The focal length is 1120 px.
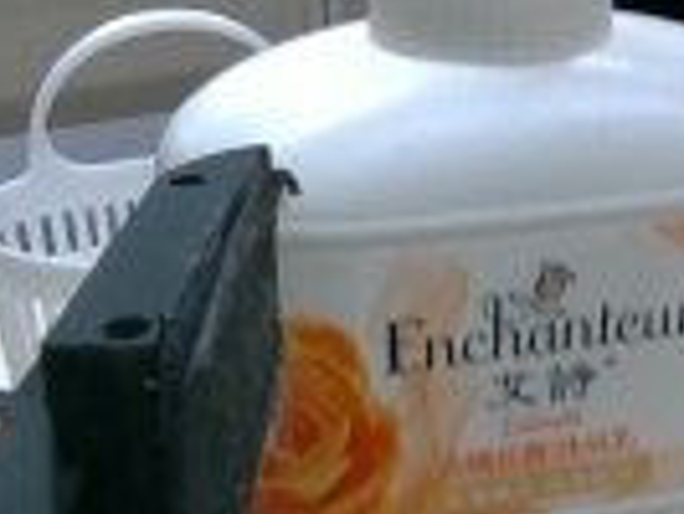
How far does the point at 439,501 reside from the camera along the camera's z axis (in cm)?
15.5

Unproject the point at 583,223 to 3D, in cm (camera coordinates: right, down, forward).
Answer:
(3.1, -0.4, 14.3)

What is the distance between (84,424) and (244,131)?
0.070 meters

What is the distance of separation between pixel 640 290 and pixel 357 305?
3.8 centimetres

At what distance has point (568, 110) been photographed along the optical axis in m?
0.143

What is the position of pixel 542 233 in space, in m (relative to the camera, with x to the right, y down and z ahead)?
(0.026, -0.003, 0.142)

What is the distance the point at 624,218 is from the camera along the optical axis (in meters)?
0.143

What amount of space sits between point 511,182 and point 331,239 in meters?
0.025

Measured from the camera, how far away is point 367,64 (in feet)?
0.492

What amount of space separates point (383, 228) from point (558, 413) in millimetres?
39

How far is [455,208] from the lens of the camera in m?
0.140

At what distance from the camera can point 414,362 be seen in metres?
0.146

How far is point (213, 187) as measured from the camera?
105 mm

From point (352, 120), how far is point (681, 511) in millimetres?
75

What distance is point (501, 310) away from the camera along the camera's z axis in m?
0.145

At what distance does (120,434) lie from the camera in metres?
0.076

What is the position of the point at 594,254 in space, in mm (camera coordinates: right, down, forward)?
(33, 0, 144)
